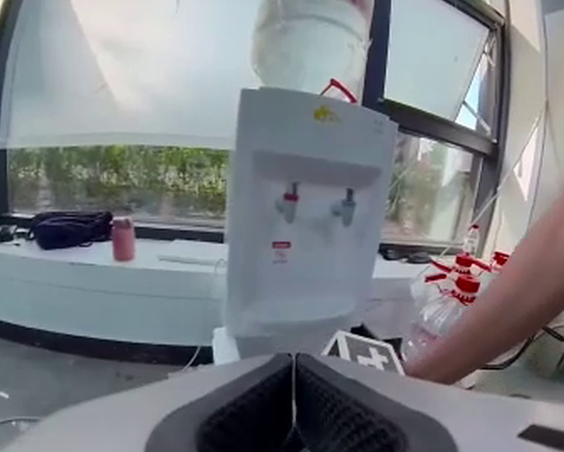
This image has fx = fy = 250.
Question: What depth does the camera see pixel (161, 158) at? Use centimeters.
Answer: 100.4 cm

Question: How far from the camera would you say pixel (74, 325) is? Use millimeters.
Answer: 726 mm

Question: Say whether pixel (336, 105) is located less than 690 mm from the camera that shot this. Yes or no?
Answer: yes

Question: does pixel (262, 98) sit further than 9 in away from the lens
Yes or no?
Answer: yes

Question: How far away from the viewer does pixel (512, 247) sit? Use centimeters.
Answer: 111.2 cm

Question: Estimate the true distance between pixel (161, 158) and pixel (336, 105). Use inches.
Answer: 33.6 in

